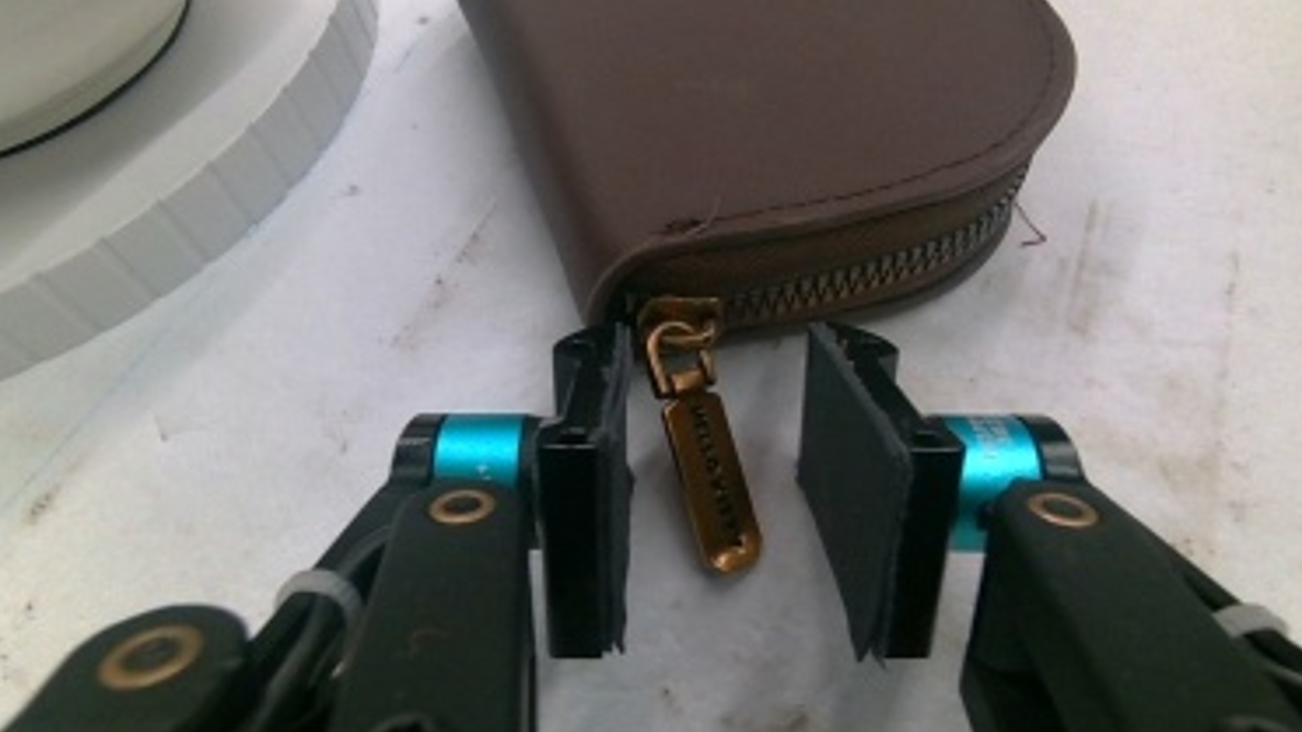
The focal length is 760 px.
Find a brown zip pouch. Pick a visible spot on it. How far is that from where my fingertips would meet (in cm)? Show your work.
Where the fingertips would meet: pixel (716, 432), depth ≈ 11.4 cm
Brown zip pouch: pixel (782, 117), depth ≈ 10.7 cm
Ahead = object depth - fingertip depth = 10.7 - 11.4 = -0.7 cm
Right of the fingertips ≈ 0.9 cm
Down from the fingertips ≈ -4.5 cm
Straight-line distance = sqrt(ahead^2 + right^2 + down^2) = sqrt((-0.7)^2 + 0.9^2 + (-4.5)^2) = 4.6 cm
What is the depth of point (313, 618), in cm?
6.4
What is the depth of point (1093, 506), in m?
0.070
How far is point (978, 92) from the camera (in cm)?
10.9
